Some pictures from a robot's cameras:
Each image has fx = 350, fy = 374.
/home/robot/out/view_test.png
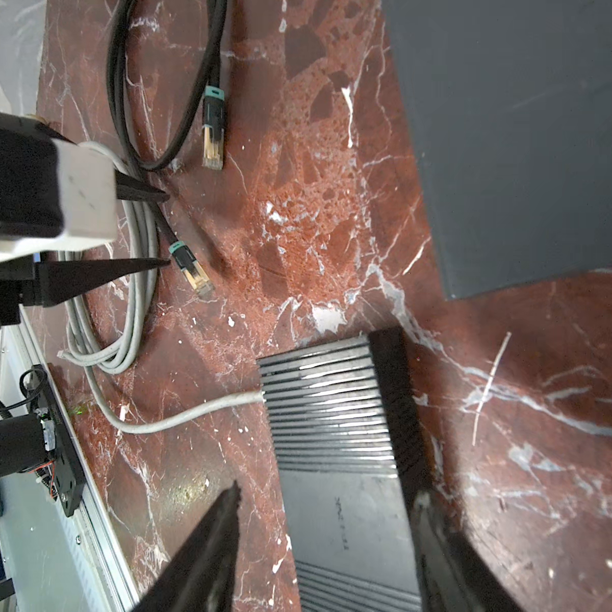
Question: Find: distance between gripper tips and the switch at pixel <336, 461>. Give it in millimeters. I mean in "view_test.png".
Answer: 49

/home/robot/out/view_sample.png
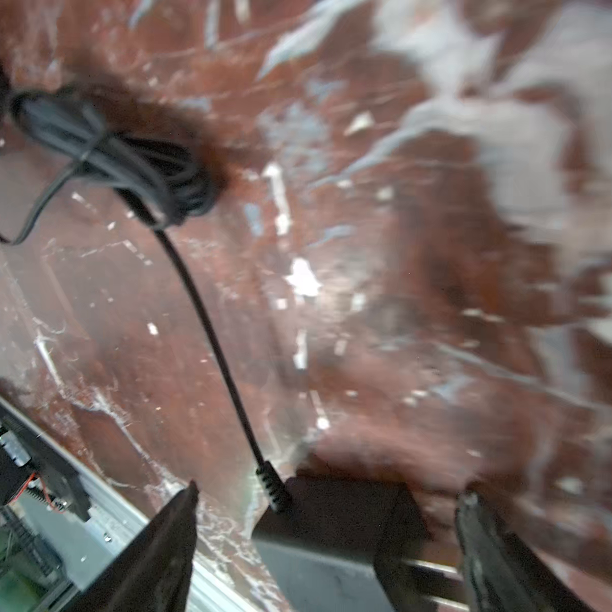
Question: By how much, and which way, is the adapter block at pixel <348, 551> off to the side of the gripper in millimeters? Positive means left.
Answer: -8

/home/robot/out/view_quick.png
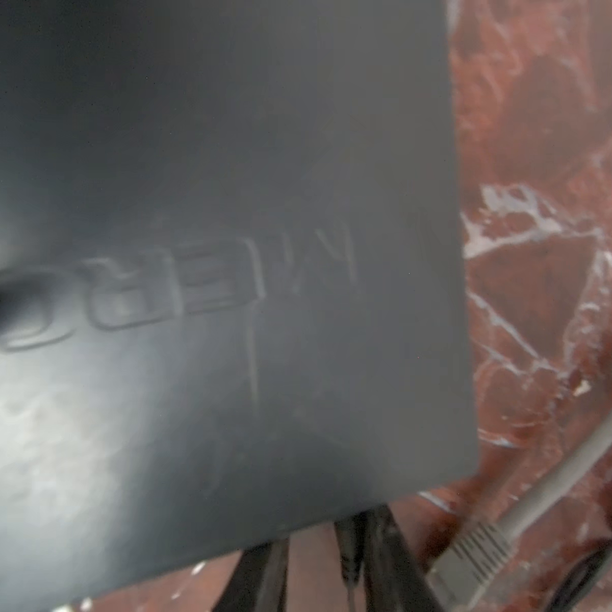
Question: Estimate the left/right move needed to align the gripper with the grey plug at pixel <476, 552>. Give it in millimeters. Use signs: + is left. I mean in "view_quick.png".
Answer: -48

